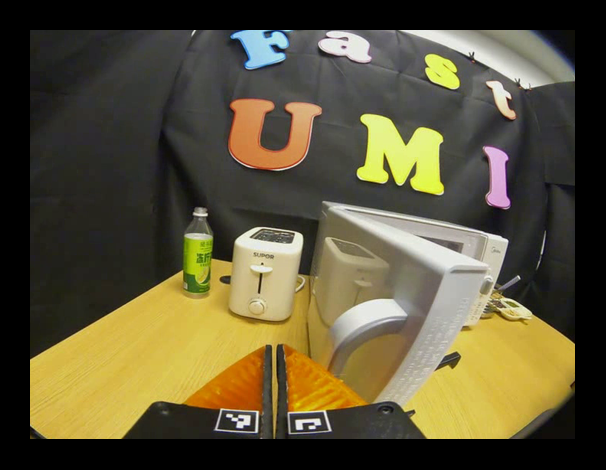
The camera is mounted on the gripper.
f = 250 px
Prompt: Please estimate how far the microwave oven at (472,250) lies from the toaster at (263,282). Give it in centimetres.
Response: 39.7

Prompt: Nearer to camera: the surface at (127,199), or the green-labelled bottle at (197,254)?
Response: green-labelled bottle at (197,254)

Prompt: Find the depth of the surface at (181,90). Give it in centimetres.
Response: 60.7

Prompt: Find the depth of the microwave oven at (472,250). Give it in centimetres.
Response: 39.1

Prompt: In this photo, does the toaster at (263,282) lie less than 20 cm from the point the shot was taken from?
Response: no

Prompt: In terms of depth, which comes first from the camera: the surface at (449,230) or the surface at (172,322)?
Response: surface at (172,322)

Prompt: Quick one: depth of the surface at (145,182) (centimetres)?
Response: 60.8

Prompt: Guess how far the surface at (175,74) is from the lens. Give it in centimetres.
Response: 58.2

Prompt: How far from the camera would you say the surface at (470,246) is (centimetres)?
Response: 39.1

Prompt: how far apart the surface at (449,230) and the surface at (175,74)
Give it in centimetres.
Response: 94.2

